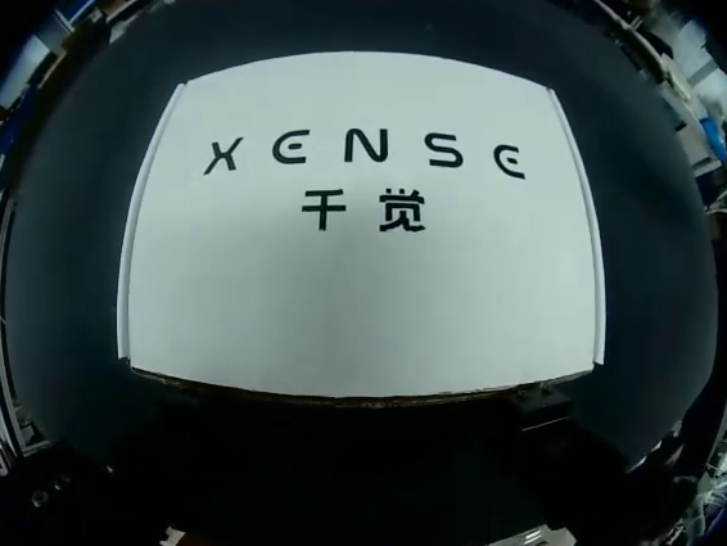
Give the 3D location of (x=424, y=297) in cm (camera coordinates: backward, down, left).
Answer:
(-9.7, 0.9, -2.2)

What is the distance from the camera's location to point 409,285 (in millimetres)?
98

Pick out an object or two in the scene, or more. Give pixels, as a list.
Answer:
- flat white box [361, 275]
- black table [71, 351]

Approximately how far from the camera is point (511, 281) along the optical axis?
96 mm

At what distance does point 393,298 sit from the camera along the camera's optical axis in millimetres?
97

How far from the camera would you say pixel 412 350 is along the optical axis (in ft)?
0.306

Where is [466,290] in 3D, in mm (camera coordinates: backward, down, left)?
(-97, 7, -39)

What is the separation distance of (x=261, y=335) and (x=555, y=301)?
122 mm

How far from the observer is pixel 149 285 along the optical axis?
0.098 m

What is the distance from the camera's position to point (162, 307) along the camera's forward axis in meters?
0.096

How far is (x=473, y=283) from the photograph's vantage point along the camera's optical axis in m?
0.097

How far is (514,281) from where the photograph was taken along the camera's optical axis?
0.096 m
